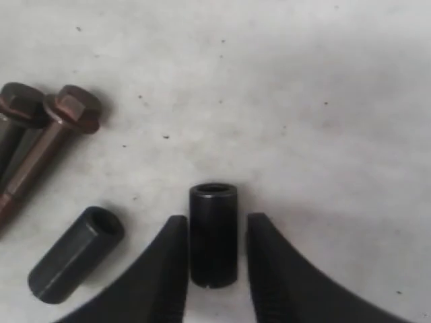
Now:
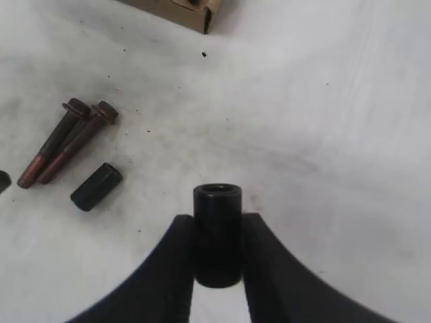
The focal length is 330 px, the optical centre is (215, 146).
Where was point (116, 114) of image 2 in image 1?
[100, 108]
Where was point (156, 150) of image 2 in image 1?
[184, 174]
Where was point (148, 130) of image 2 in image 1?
[166, 136]
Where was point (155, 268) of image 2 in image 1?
on the gripper
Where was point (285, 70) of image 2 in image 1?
out of view
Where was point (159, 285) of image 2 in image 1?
on the gripper
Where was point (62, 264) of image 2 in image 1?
out of view
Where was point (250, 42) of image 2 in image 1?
out of view
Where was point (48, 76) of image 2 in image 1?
out of view
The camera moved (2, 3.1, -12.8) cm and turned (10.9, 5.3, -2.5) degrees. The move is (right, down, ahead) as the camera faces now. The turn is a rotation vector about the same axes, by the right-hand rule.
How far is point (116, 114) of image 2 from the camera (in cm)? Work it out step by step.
Match in image 1: (100, 108)
Lens distortion: small
Without the rotation = (100, 108) rotated by (-10.9, -5.3, 2.5) degrees = (66, 165)
Parallax in y = 165 - 114 = 51 px
Pixels from centre = 165 - 146 = 19 px
Depth = (focal length * move down - pixels from centre * move ahead) / parallax = (330 * 3.1 - 19 * (-12.8)) / 51 = (1023 - (-243.2)) / 51 = 1266.2 / 51 = 24.8 cm
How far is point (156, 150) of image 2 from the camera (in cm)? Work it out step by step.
Match in image 1: (184, 174)
Lens distortion: small
Without the rotation = (184, 174) rotated by (-10.9, -5.3, 2.5) degrees = (148, 238)
Parallax in y = 238 - 150 = 88 px
Pixels from centre = 238 - 146 = 92 px
Depth = (focal length * move down - pixels from centre * move ahead) / parallax = (330 * 3.1 - 92 * (-12.8)) / 88 = (1023 - (-1177.6)) / 88 = 2200.6 / 88 = 25.0 cm
